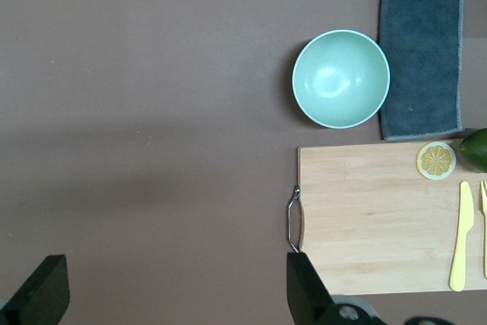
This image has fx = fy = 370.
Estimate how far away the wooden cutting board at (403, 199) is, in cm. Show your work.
Physical size ≈ 23.5 cm
Endpoints: (402, 143), (407, 291)
Size in pixels = sqrt((407 - 402)^2 + (291 - 143)^2) = 148 px
Distance = focal length * physical size / size in pixels = 370 * 23.5 / 148 = 58.8 cm
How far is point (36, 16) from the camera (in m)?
0.543
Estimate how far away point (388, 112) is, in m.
0.555
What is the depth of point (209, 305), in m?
0.588
